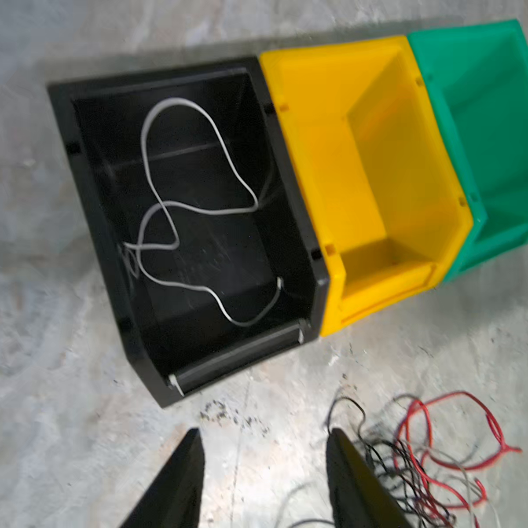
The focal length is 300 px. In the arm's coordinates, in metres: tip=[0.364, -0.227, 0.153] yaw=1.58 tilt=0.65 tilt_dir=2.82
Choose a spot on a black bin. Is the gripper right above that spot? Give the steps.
Black bin: at (177, 338)
Spot straight below the gripper: (221, 376)
Error right in the image ≈ -0.030 m
Error up in the image ≈ 0.023 m
Image right, in the arm's axes = (cos(yaw), sin(yaw)) = (cos(1.58), sin(1.58)) = (-0.009, 1.000)
Image up, in the arm's axes = (-sin(yaw), cos(yaw)) = (-1.000, -0.009)
Move = error right × image right + error up × image up = -0.030 × (-0.009, 1.000) + 0.023 × (-1.000, -0.009) = (-0.023, -0.030) m
Goal = tip + move = (0.364, -0.227) + (-0.023, -0.030) = (0.341, -0.257) m
Length of the move = √((-0.023)² + (-0.030)²) = 0.038 m
Lined up (within 0.02 m)? 0.038 ≥ 0.02, so no
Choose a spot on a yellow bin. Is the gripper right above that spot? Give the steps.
Yellow bin: at (386, 202)
Spot straight below the gripper: (221, 376)
Error right in the image ≈ 0.151 m
Error up in the image ≈ 0.134 m
Image right, in the arm's axes = (cos(yaw), sin(yaw)) = (cos(1.58), sin(1.58)) = (-0.009, 1.000)
Image up, in the arm's axes = (-sin(yaw), cos(yaw)) = (-1.000, -0.009)
Move = error right × image right + error up × image up = 0.151 × (-0.009, 1.000) + 0.134 × (-1.000, -0.009) = (-0.135, 0.150) m
Goal = tip + move = (0.364, -0.227) + (-0.135, 0.150) = (0.229, -0.077) m
Length of the move = √((-0.135)² + 0.150²) = 0.202 m
Lined up (within 0.02 m)? 0.202 ≥ 0.02, so no
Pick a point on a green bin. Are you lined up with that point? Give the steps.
Green bin: at (506, 151)
Spot straight below the gripper: (221, 376)
Error right in the image ≈ 0.264 m
Error up in the image ≈ 0.180 m
Image right, in the arm's axes = (cos(yaw), sin(yaw)) = (cos(1.58), sin(1.58)) = (-0.009, 1.000)
Image up, in the arm's axes = (-sin(yaw), cos(yaw)) = (-1.000, -0.009)
Move = error right × image right + error up × image up = 0.264 × (-0.009, 1.000) + 0.180 × (-1.000, -0.009) = (-0.182, 0.262) m
Goal = tip + move = (0.364, -0.227) + (-0.182, 0.262) = (0.182, 0.035) m
Length of the move = √((-0.182)² + 0.262²) = 0.319 m
Lined up (within 0.02 m)? 0.319 ≥ 0.02, so no
